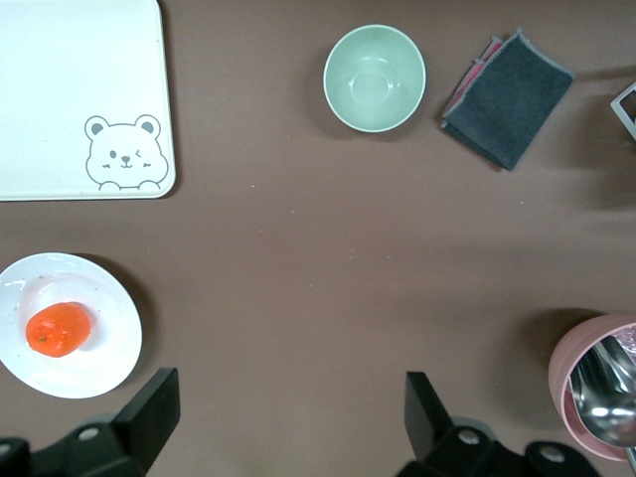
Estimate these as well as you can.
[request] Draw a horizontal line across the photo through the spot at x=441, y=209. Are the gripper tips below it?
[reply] Yes.
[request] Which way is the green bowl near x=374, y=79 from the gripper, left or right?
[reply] I'd say right.
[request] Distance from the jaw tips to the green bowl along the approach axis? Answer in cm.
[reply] 35.5cm in the pointing direction.
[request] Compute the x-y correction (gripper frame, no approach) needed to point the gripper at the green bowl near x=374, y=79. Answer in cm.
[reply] Go 8.3cm right and 22.5cm up.
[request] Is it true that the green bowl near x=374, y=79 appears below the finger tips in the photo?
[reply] No.
